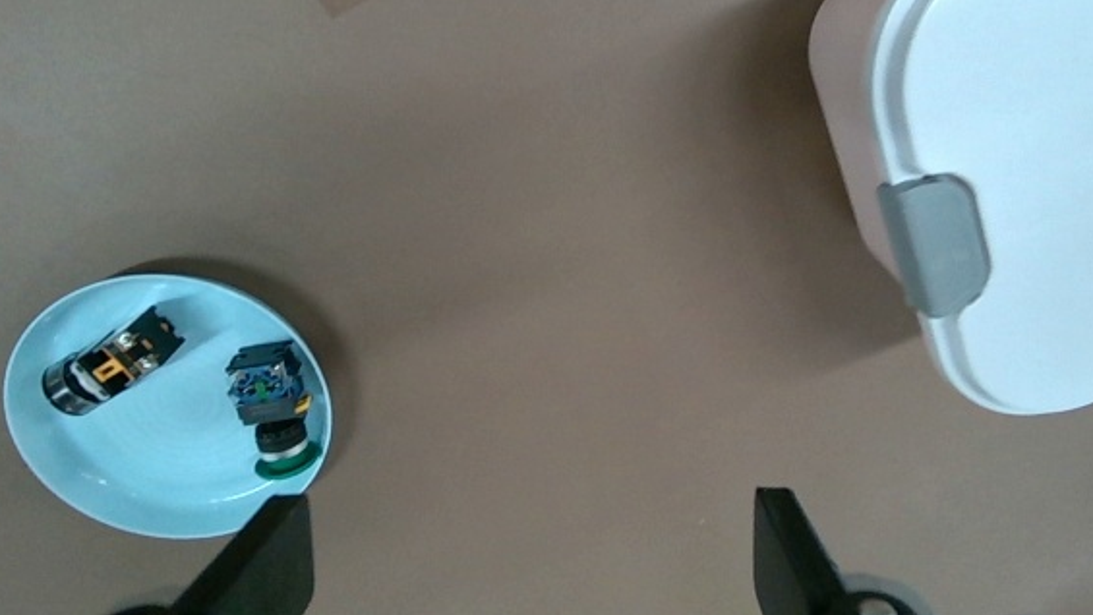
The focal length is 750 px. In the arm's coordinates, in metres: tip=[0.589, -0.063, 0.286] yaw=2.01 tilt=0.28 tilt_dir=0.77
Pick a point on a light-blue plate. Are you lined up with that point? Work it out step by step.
Light-blue plate: pixel (159, 463)
Spot straight below the gripper: (518, 154)
Gap right in the image ≈ -0.241 m
Gap up in the image ≈ -0.194 m
Image right, in the arm's axes = (cos(yaw), sin(yaw)) = (cos(2.01), sin(2.01)) = (-0.425, 0.905)
Image up, in the arm's axes = (-sin(yaw), cos(yaw)) = (-0.905, -0.425)
Move = gap right × image right + gap up × image up = -0.241 × (-0.425, 0.905) + (-0.194) × (-0.905, -0.425) = (0.278, -0.136) m
New position = tip + move = (0.589, -0.063) + (0.278, -0.136) = (0.867, -0.199) m
Length of the move = √(0.278² + (-0.136)²) = 0.309 m
Lined up (within 0.02 m)? 0.309 ≥ 0.02, so no
